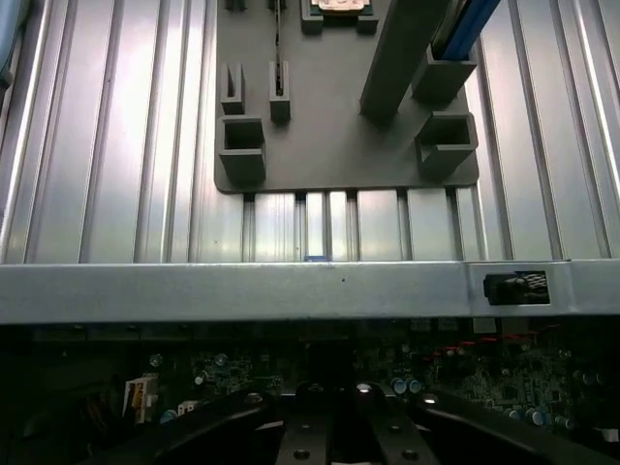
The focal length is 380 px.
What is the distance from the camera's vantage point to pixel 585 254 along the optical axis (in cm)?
28.9

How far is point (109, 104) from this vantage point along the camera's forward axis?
309 mm

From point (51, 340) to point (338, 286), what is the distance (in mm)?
116

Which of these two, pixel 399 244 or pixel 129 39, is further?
pixel 129 39

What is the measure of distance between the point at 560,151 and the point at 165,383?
0.348 m

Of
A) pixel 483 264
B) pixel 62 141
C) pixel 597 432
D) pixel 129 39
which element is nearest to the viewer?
pixel 483 264

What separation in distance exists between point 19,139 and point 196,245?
168mm

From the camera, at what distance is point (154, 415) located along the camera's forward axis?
0.232 metres

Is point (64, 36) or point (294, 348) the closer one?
point (294, 348)

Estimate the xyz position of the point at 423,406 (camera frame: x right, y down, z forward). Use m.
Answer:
(0.030, 0.044, 0.098)

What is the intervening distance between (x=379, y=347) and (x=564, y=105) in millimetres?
266

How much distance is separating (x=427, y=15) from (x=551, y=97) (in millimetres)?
188

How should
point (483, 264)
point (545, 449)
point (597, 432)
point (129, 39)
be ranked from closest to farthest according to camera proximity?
point (545, 449), point (483, 264), point (597, 432), point (129, 39)

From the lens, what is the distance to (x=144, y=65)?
0.319m

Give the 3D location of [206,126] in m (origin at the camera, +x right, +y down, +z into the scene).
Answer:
(-0.083, -0.090, 0.308)

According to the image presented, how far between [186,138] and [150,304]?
228mm

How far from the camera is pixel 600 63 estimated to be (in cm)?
33.7

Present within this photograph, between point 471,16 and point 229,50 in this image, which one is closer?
point 471,16

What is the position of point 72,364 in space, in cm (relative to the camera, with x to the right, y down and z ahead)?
(-11.2, 6.0, 17.9)

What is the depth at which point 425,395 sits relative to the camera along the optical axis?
0.335 feet

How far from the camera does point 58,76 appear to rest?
31.5cm

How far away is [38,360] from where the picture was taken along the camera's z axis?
0.508ft

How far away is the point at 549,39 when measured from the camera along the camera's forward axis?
0.343m
